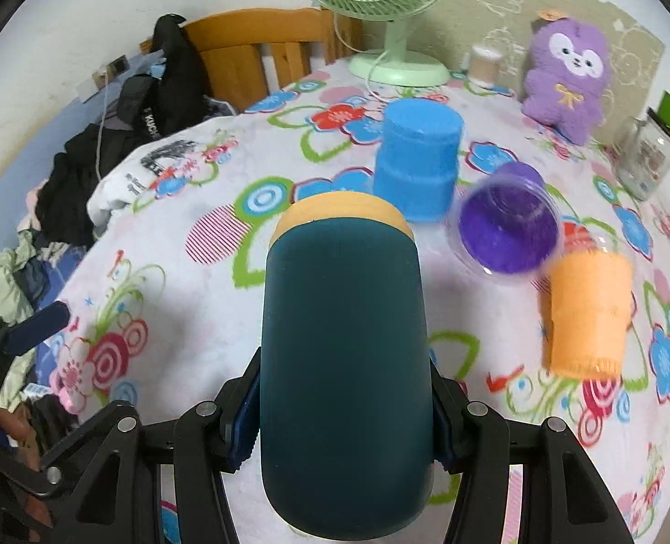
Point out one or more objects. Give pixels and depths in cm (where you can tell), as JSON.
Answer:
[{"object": "orange cup", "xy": [587, 311]}, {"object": "blue cup", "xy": [417, 161], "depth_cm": 16.3}, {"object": "purple cup", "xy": [509, 225], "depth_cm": 19.3}]

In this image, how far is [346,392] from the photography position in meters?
0.066

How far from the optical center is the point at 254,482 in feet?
0.411

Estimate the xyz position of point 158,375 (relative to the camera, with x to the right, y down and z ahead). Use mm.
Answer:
(-124, 71, 161)

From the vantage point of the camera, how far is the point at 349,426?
2.45 inches

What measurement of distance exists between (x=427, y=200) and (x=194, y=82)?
2.872 feet

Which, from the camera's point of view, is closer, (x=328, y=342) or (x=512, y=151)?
(x=328, y=342)

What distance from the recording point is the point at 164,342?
0.173m

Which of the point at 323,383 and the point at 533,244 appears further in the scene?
the point at 533,244

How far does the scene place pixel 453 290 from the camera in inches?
7.06

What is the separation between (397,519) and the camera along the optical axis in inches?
2.04

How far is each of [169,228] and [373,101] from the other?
29.0cm

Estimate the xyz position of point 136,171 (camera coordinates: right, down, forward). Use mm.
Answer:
(-358, -185, 393)

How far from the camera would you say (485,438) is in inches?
2.27

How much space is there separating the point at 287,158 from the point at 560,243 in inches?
9.69

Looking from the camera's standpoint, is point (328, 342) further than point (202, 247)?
No

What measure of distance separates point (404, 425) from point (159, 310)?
197 mm

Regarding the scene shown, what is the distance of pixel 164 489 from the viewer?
11.7 centimetres
